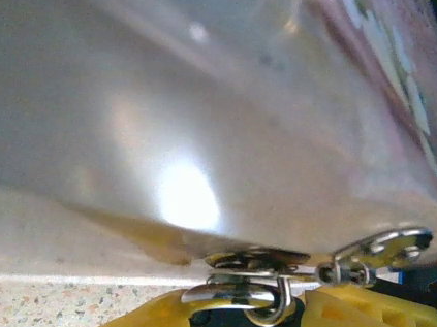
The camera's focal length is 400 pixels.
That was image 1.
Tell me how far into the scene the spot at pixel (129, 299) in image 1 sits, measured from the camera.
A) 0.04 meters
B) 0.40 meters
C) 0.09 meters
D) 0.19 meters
D
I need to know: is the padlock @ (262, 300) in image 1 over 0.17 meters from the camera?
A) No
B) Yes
A
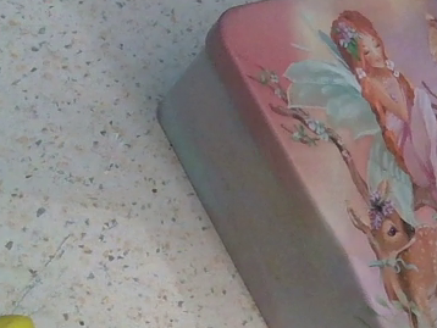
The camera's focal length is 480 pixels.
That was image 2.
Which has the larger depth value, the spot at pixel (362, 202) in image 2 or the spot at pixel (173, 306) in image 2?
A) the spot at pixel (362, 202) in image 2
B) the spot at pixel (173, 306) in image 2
B
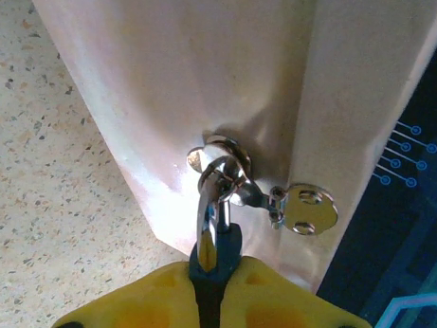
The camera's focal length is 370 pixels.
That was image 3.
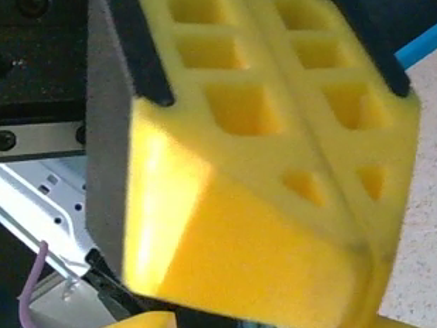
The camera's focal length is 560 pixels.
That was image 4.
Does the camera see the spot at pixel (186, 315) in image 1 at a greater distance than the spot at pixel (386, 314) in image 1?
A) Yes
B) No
B
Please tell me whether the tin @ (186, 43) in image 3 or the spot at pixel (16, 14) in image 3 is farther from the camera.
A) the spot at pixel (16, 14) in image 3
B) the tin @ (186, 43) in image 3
A
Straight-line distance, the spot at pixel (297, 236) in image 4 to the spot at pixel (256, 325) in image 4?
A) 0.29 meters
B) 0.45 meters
B
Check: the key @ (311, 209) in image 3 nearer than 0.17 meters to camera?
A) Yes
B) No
A
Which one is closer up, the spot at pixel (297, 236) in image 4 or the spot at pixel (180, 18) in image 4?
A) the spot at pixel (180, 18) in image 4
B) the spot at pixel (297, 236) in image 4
B
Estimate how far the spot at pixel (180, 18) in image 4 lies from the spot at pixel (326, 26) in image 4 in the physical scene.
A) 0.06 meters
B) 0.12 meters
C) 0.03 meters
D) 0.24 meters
C
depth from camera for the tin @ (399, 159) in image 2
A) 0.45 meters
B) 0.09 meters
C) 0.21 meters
C
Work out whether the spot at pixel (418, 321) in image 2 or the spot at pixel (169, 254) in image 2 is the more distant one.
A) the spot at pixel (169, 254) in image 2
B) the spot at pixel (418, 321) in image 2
A
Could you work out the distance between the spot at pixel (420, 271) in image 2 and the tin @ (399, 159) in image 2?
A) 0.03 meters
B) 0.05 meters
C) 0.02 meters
B
